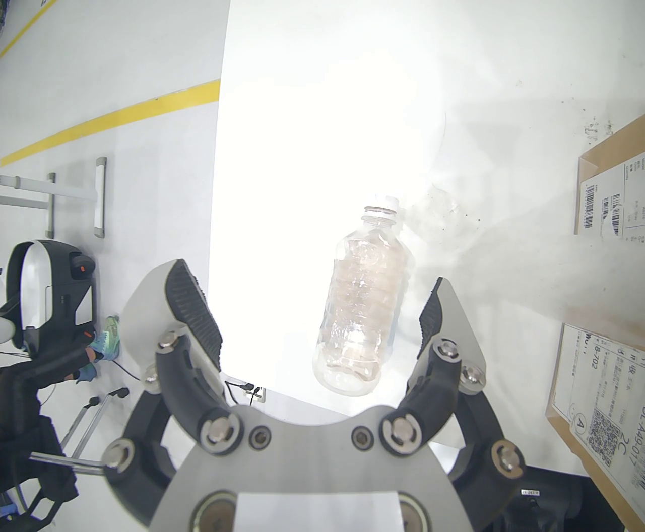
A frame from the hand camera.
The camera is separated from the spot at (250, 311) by 31.8 centimetres.
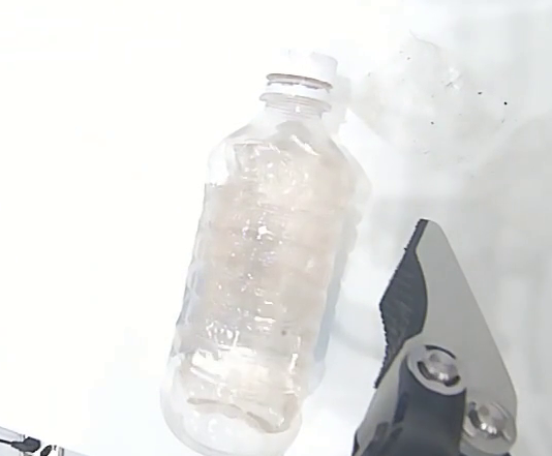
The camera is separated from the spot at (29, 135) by 28.3 centimetres.
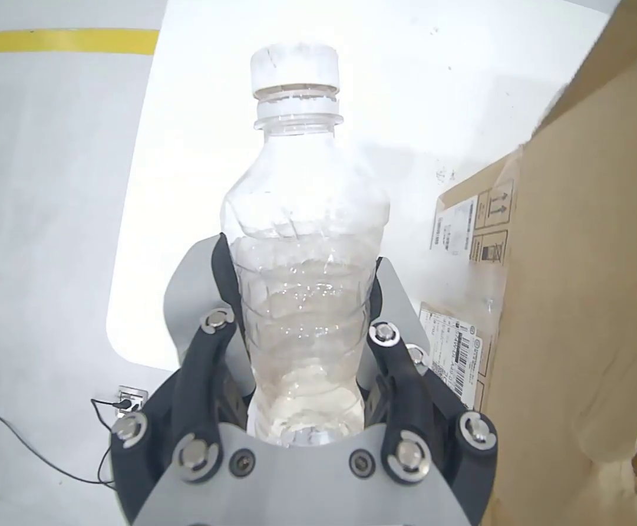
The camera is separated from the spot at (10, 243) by 94.9 centimetres.
